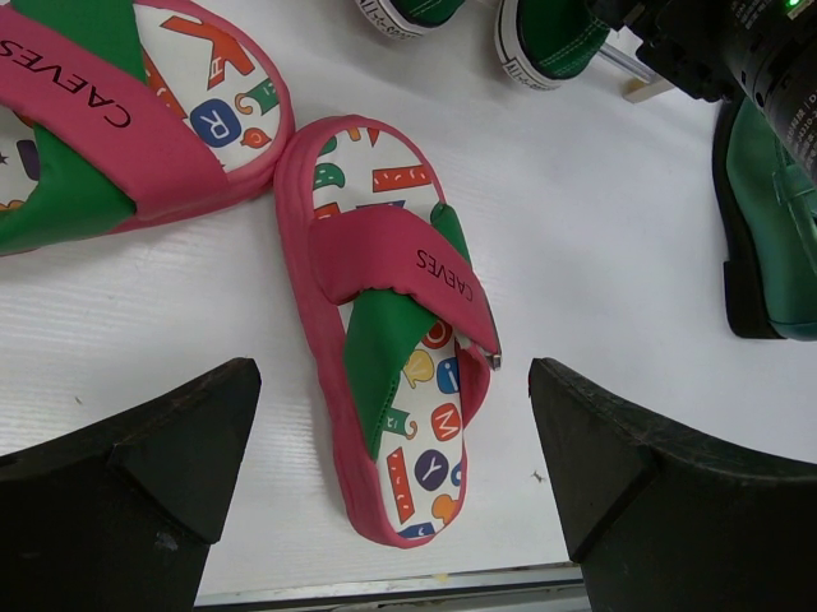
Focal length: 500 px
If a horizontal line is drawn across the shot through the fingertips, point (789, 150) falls above it.
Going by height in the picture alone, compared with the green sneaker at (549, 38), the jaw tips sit lower.
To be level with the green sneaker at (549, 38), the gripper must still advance 23 centimetres.
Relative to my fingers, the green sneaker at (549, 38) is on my right.
